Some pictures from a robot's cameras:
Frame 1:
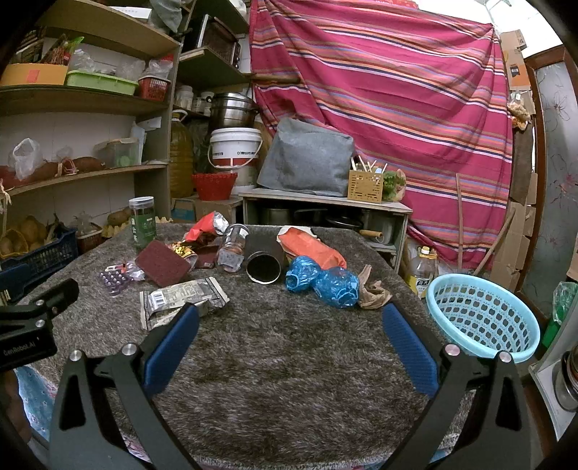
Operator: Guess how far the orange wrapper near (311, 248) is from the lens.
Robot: 41.9 centimetres
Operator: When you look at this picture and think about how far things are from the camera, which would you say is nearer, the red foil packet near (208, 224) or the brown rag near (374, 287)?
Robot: the brown rag
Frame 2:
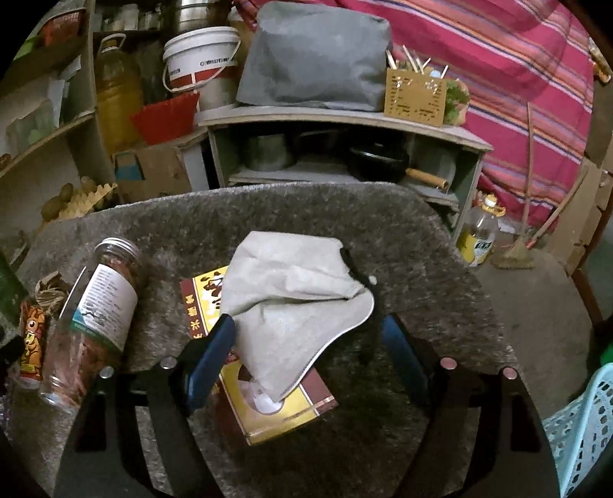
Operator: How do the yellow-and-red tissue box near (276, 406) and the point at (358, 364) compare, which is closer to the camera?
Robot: the yellow-and-red tissue box near (276, 406)
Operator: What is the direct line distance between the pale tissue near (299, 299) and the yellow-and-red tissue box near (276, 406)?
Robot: 5.8 centimetres
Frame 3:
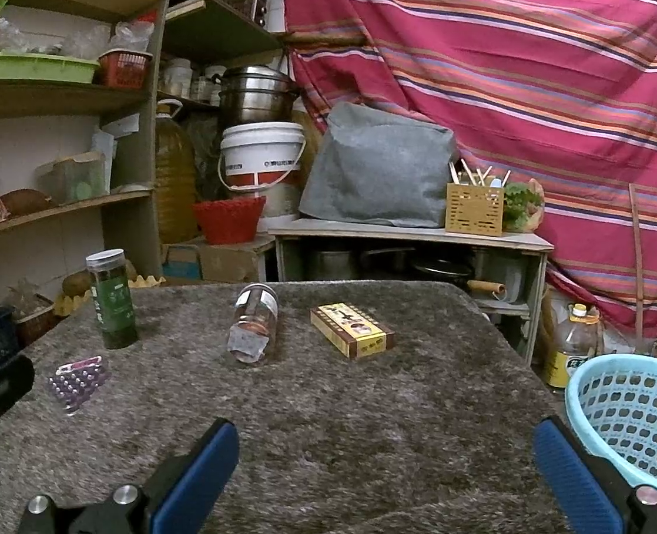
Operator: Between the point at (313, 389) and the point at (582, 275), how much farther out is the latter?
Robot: 80.9 centimetres
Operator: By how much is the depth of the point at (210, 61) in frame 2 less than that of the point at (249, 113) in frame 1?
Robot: 56.7 centimetres
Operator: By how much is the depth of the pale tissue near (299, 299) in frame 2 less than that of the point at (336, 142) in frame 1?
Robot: 80.3 centimetres
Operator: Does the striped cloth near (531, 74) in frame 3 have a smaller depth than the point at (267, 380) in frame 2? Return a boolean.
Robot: false
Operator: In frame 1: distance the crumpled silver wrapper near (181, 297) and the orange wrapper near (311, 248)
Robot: 24.7 centimetres
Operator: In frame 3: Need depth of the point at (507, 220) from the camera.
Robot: 97.5 centimetres
